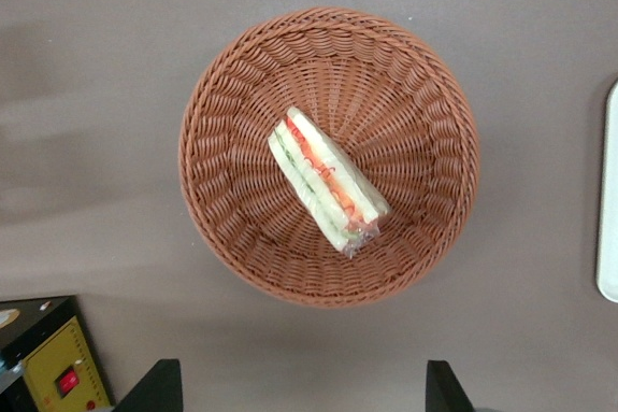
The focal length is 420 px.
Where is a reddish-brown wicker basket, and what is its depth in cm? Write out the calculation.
Location: (368, 81)
Edges: (223, 51), (434, 263)
Size in the image = sqrt((434 - 223)**2 + (263 - 51)**2) = 299 px
True size ~ 28.6 cm
Distance = focal length * true size / size in the image = 420 * 28.6 / 299 = 40.2 cm
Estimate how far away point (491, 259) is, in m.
0.490
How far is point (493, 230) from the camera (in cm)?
47.8
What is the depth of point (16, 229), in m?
0.501
